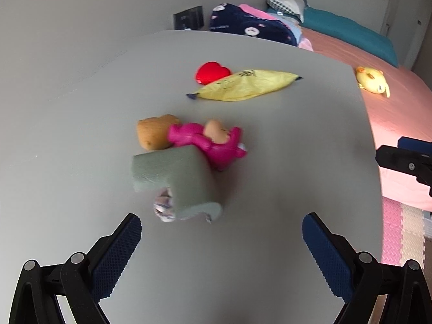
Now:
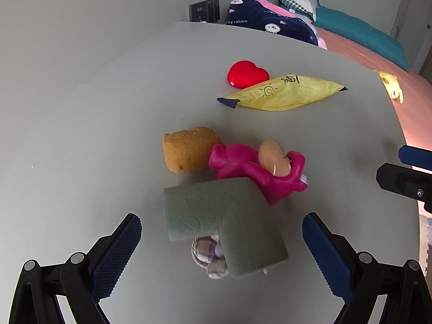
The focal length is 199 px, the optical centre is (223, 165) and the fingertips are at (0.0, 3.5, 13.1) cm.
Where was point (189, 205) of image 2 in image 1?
[149, 165]
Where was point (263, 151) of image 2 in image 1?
[208, 126]
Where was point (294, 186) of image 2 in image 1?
[232, 151]
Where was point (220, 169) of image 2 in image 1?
[176, 142]
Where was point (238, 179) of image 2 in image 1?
[185, 146]
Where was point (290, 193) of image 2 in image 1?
[233, 160]
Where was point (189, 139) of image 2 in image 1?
[154, 121]
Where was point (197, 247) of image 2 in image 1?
[157, 201]
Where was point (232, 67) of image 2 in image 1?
[200, 68]
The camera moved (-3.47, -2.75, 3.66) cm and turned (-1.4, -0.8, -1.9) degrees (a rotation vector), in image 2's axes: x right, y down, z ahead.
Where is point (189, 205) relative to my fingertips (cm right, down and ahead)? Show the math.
Same point in image 1: (149, 165)
Lens distortion: small
With the camera's turn undone = (149, 165) rotated by (1.4, 0.8, 1.9) degrees = (152, 158)
Shift in y = 158 − 205 = -47 px
Pixels from centre = 158 − 165 = -7 px
Depth = (focal length × move down − pixels from centre × move ahead) / shift = (199 × (-2.75) − (-7) × 3.66) / (-47) = (-547.25 − (-25.62)) / (-47) = -521.63 / (-47) = 11.1 cm
Right of the camera = (x − centre x) × depth / focal length = (189 − 223) × 11.1 / 199 = -1.9 cm
Down from the camera = (y − centre y) × depth / focal length = (205 − 165) × 11.1 / 199 = 2.2 cm
Offset = (right, down, depth) − fingertips = (-1.9, 2.2, 11.1) − (0.0, 3.5, 13.1) = (-1.9, -1.3, -2.0) cm
Is that point where the fingertips would close? maybe
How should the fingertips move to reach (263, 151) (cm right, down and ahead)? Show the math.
Same point in image 1: (208, 126)
Lens distortion: small
With the camera's turn undone = (208, 126) rotated by (1.4, 0.8, 1.9) degrees = (212, 121)
Shift in x = 212 − 263 = -51 px
Pixels from centre = 212 − 223 = -11 px
Depth = (focal length × move right − pixels from centre × move ahead) / shift = (199 × (-3.47) − (-11) × 3.66) / (-51) = (-690.53 − (-40.26)) / (-51) = -650.27 / (-51) = 12.8 cm
Right of the camera = (x − centre x) × depth / focal length = (263 − 223) × 12.8 / 199 = 2.6 cm
Down from the camera = (y − centre y) × depth / focal length = (151 − 165) × 12.8 / 199 = -0.9 cm
Offset = (right, down, depth) − fingertips = (2.6, -0.9, 12.8) − (0.0, 3.5, 13.1) = (2.6, -4.4, -0.3) cm
Is that point where the fingertips would close? no
